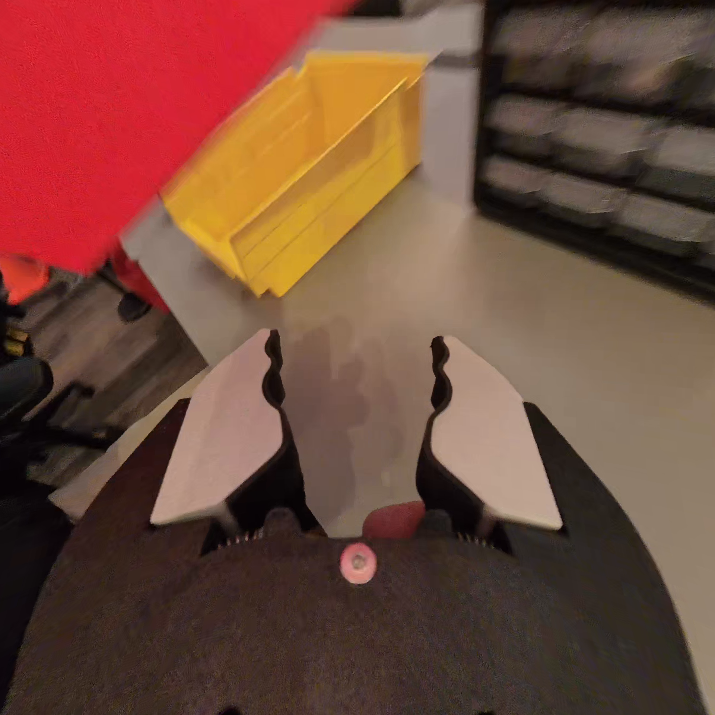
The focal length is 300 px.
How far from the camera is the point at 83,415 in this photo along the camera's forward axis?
141.6 centimetres

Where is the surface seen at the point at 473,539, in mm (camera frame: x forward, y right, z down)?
(67, 26, 40)

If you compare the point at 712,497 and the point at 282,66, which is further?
the point at 282,66

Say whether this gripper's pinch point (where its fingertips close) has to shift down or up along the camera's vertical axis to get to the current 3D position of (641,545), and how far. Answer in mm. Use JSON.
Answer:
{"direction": "down", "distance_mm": 45}

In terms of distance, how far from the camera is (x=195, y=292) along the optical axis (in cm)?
42.3

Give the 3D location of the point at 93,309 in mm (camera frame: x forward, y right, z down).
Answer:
(1816, -1597, -292)

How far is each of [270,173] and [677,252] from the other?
19.16 inches

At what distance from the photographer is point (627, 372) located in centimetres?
22.4

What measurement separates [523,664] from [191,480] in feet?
0.213

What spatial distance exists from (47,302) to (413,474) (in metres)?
2.838

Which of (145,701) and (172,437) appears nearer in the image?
(145,701)

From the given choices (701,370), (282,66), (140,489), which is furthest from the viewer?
(282,66)

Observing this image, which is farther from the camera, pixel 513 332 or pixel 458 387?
pixel 513 332

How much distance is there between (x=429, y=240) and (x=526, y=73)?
148 mm

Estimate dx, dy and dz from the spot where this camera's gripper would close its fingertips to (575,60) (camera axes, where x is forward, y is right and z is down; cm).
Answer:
(4.9, 14.0, -18.1)

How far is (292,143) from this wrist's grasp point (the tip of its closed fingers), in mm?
460

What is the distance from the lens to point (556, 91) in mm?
212

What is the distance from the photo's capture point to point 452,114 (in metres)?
0.431

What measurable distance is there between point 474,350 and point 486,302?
0.052 metres

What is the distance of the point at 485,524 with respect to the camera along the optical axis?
0.062 metres

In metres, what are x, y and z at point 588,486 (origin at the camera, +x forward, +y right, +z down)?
(0.066, 0.051, 0.028)

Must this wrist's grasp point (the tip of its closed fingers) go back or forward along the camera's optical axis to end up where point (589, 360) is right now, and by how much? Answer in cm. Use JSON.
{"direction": "forward", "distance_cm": 9.2}

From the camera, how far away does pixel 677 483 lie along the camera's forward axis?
0.188 m

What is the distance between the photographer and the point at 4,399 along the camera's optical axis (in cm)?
30.9

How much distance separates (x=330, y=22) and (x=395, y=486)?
1127 millimetres

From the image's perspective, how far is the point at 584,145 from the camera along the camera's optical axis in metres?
0.213

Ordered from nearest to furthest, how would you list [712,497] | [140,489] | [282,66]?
[140,489]
[712,497]
[282,66]
